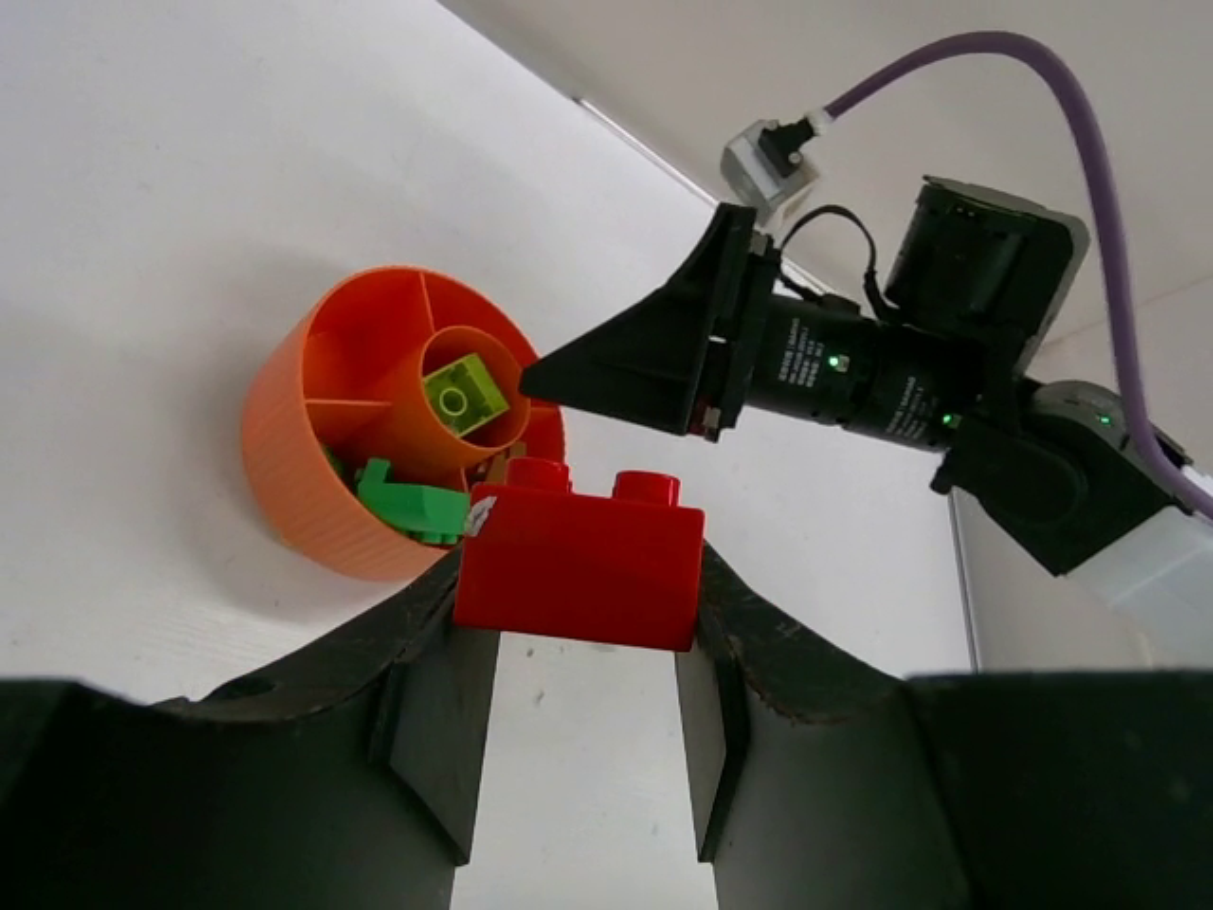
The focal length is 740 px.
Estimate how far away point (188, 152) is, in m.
0.416
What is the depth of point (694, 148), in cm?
74.2
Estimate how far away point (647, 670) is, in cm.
51.4
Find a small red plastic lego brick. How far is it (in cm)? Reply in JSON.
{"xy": [561, 564], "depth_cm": 10.4}
